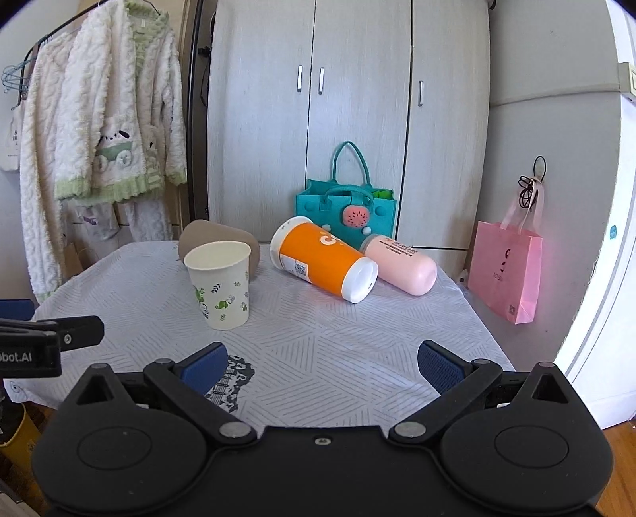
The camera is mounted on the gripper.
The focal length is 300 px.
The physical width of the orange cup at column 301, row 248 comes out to 2.7 inches.
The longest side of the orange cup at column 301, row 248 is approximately 5.9 inches.
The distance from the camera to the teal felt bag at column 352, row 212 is 31.7 inches.
